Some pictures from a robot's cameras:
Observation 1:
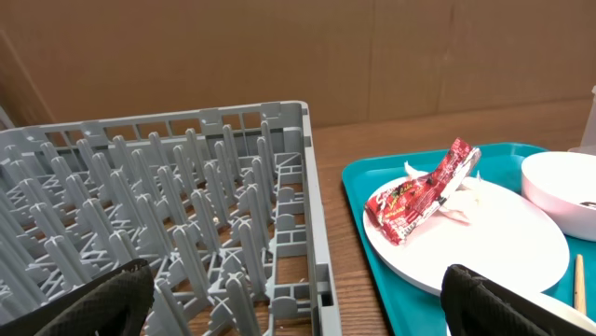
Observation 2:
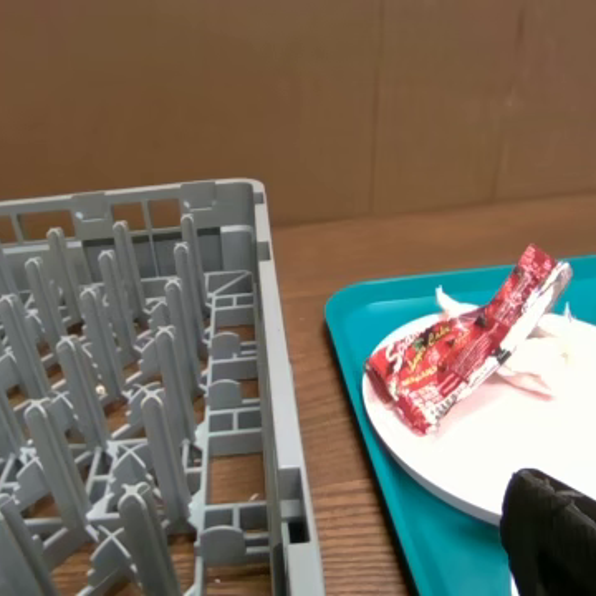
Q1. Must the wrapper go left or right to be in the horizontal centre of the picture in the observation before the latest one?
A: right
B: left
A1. B

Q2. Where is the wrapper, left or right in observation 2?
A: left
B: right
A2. B

